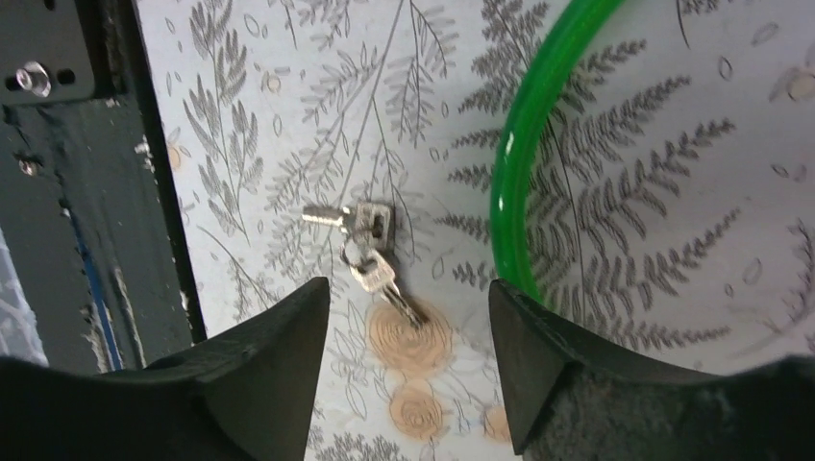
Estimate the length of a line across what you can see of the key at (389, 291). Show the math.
Physical size ≈ 3.8 cm
Endpoints: (363, 261), (420, 326)
Size in the image = sqrt((420 - 363)^2 + (326 - 261)^2) = 86 px
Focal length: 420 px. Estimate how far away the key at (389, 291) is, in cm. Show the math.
Depth = focal length * physical size / size in the image = 420 * 3.8 / 86 = 18.6 cm
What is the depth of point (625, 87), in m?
0.134
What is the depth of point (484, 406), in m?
0.183
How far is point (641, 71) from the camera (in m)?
0.132
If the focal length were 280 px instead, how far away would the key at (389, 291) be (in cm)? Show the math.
Depth = focal length * physical size / size in the image = 280 * 3.8 / 86 = 12.4 cm
